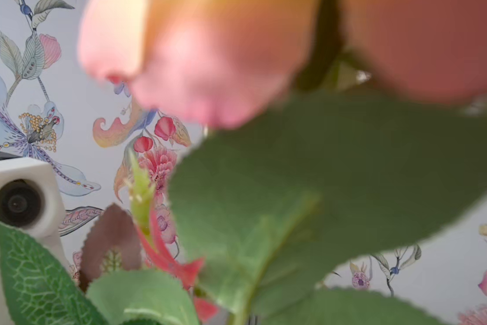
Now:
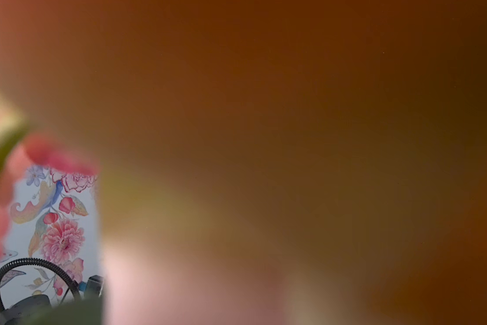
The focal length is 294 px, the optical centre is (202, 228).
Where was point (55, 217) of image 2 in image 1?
[149, 143]
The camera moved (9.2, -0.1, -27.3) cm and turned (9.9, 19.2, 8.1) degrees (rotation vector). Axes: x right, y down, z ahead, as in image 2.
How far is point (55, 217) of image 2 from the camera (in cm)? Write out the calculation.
In image 1: (149, 143)
Lens distortion: small, but non-square pixels can throw off triangulation
Depth by eye ≈ 83.0 cm
